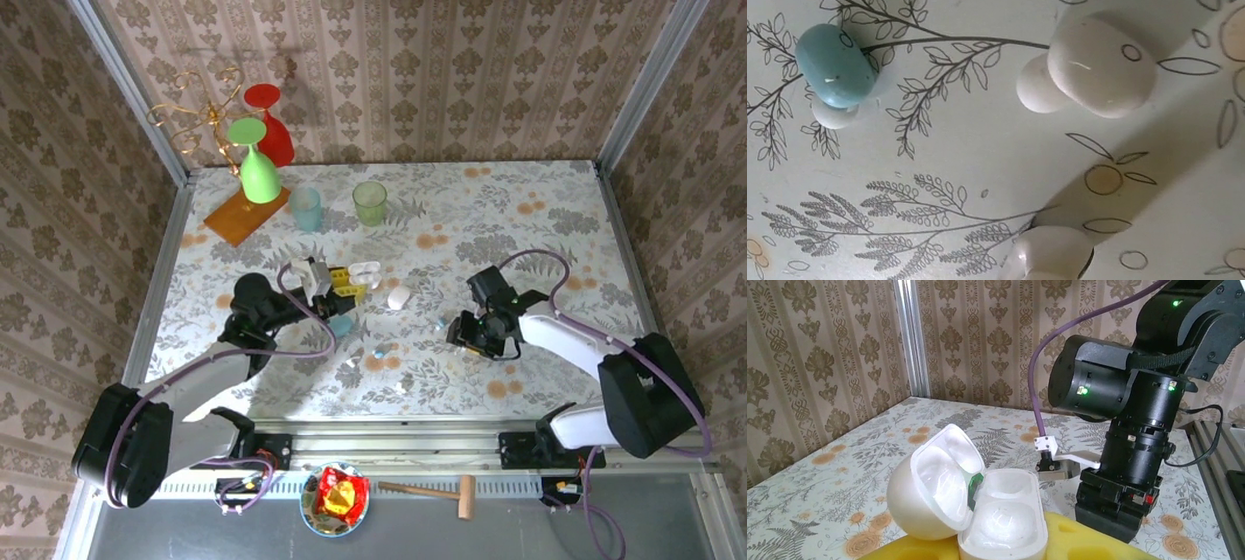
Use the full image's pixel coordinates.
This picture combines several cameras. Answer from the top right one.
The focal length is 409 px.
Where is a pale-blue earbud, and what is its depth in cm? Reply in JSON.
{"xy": [836, 64], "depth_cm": 9.8}
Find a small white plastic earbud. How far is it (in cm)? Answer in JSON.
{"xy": [1045, 273], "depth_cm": 9.7}
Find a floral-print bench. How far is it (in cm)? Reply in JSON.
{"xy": [961, 178], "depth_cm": 11.1}
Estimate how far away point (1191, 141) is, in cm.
8.6
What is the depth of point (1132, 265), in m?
0.102
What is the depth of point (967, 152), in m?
0.107
